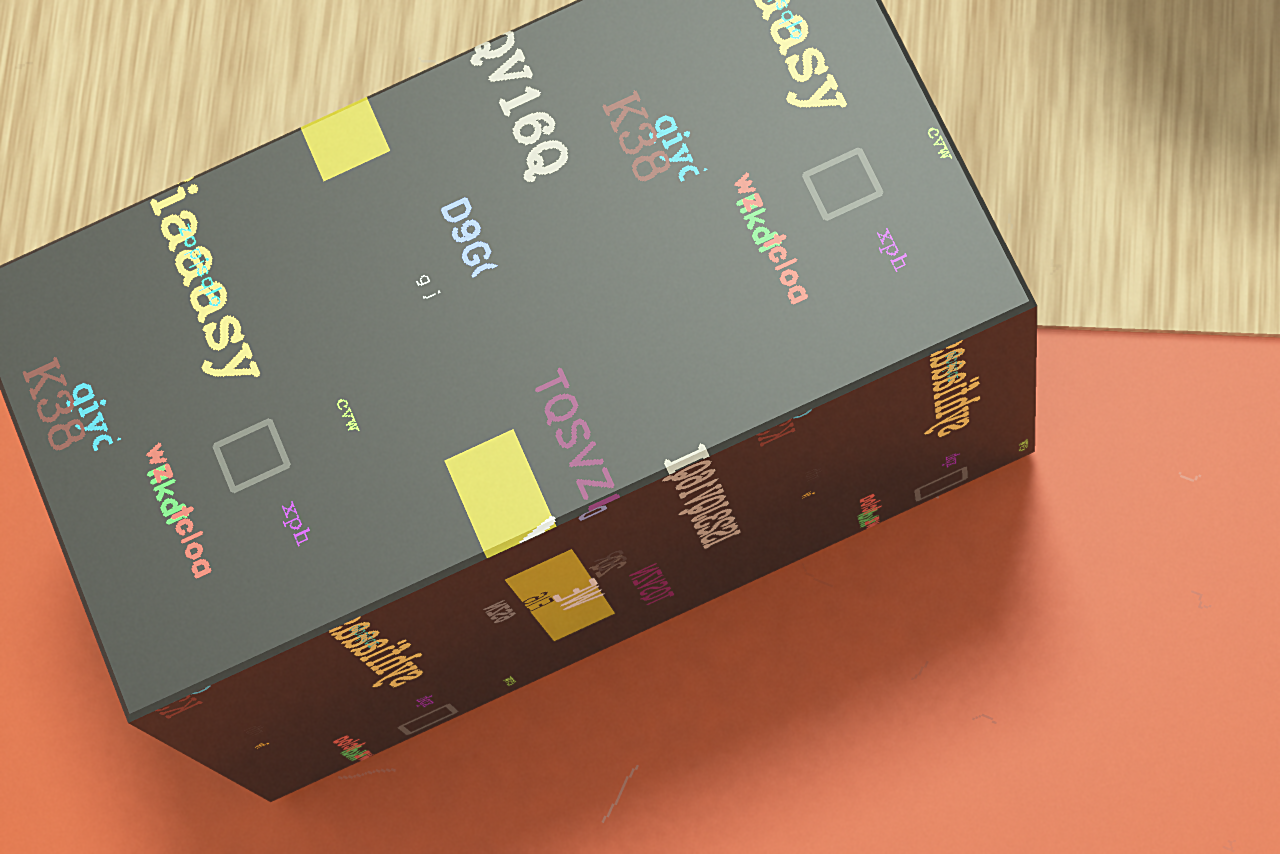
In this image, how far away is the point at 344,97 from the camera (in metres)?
0.472

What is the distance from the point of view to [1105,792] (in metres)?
0.428

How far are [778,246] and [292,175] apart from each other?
2.63 inches

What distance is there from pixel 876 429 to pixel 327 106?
0.418 ft

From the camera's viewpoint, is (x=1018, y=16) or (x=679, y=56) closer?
(x=679, y=56)

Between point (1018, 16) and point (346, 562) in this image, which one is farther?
point (1018, 16)

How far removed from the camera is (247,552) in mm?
374

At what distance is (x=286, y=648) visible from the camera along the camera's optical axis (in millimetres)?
370

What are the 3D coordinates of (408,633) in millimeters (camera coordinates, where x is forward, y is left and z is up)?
(387, 31, -28)

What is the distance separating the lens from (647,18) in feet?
1.268

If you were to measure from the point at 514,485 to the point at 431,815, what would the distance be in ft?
0.286

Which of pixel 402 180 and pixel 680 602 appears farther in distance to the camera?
pixel 680 602

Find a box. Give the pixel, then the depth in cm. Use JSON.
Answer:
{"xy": [509, 369], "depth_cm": 37.6}

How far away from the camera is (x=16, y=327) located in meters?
0.386

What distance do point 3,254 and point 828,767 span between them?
0.160 m

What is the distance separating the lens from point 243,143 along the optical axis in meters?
0.472

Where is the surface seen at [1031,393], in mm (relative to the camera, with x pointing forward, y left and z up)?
(408, -56, 5)

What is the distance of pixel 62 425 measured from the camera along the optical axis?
38.2cm
